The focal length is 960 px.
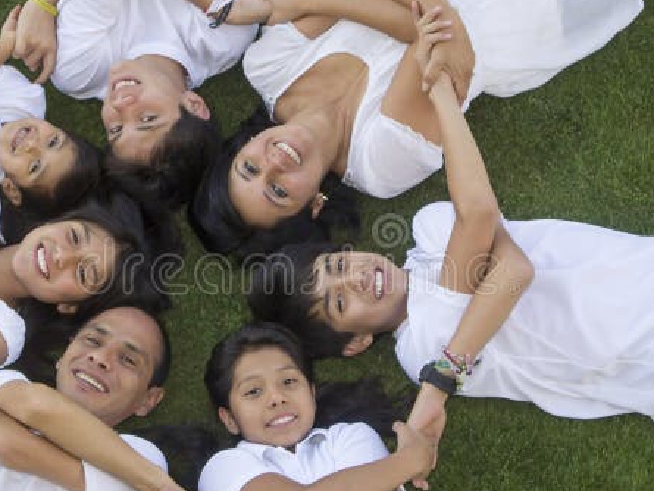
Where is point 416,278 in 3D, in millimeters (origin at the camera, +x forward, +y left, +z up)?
(3567, -330, -122)

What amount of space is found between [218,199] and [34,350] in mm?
955

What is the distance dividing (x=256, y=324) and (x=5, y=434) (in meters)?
1.03

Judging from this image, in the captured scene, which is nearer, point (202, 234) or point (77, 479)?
point (77, 479)

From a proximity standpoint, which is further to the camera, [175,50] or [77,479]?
[175,50]

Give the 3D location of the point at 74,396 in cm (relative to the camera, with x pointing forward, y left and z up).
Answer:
(344, 91, -54)

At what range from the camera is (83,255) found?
348 cm

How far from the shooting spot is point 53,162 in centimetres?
360

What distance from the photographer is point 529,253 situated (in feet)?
11.9

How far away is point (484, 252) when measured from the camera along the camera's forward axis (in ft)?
11.3

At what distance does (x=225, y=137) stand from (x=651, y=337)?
191 centimetres

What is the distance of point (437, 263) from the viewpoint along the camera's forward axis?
359 cm

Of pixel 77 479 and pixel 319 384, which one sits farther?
pixel 319 384

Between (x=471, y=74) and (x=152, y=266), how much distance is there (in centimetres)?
146

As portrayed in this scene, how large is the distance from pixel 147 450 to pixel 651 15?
2740 mm

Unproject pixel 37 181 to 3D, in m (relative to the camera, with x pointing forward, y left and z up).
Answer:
(3.59, 1.09, 0.24)

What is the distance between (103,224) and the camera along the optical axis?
360 centimetres

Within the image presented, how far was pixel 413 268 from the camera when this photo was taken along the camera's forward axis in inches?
144

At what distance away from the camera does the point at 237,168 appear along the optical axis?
11.9 ft

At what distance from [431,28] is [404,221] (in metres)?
0.91

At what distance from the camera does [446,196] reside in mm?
4128
